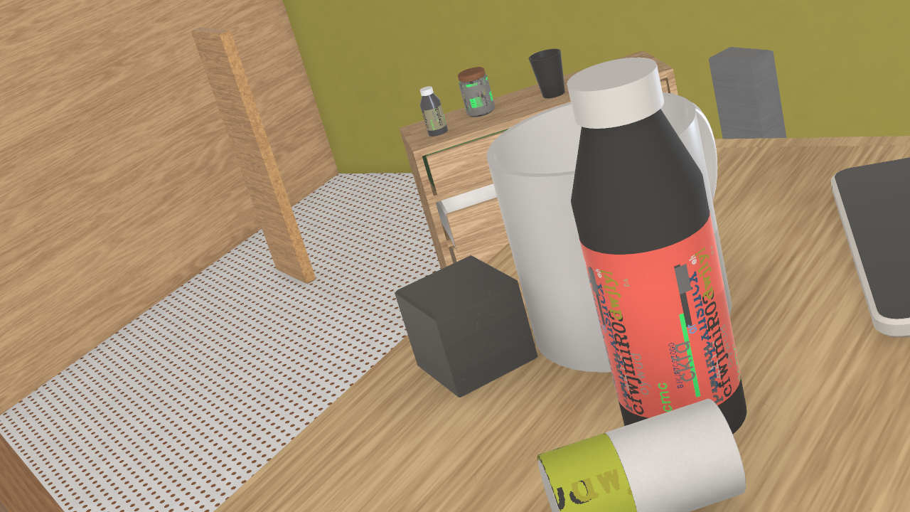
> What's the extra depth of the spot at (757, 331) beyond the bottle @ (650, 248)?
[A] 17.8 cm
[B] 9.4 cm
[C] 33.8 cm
B
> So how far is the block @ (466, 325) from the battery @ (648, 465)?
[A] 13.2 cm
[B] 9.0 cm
A
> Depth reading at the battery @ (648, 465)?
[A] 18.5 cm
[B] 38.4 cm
B
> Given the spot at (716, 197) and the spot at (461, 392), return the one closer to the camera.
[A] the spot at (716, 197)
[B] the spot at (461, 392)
B
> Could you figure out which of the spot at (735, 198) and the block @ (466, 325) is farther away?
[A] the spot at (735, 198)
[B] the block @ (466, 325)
A
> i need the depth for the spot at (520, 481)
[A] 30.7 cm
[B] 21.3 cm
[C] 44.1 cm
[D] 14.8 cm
C
